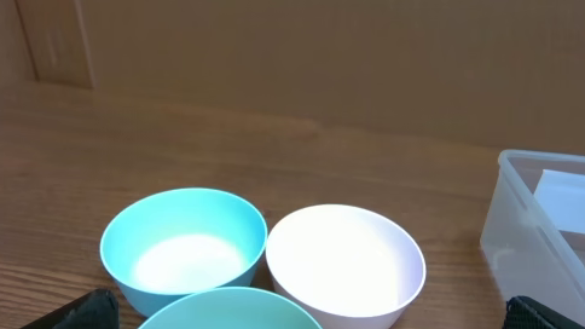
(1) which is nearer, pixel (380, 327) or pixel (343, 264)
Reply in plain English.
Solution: Pixel (380, 327), by the look of it.
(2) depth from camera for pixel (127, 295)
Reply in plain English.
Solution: It's 26.5 centimeters away.
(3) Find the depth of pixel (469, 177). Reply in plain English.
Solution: About 49.9 centimeters from the camera.
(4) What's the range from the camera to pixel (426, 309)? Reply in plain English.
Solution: Close to 30.7 centimeters.
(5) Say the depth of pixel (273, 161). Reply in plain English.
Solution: Estimated at 49.7 centimeters.
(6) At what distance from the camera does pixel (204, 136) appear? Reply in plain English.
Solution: Its depth is about 54.4 centimeters.
